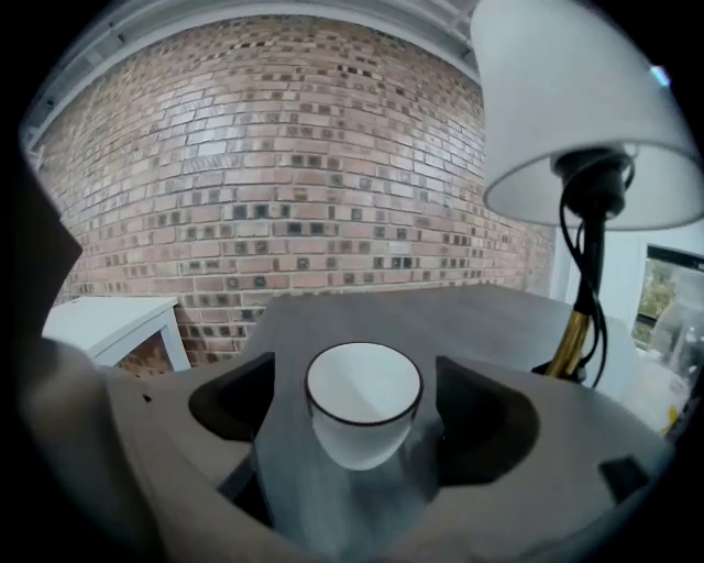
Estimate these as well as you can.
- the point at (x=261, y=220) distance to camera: 49 centimetres
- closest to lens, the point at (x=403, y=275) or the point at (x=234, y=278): the point at (x=234, y=278)
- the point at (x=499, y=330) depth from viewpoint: 31 centimetres
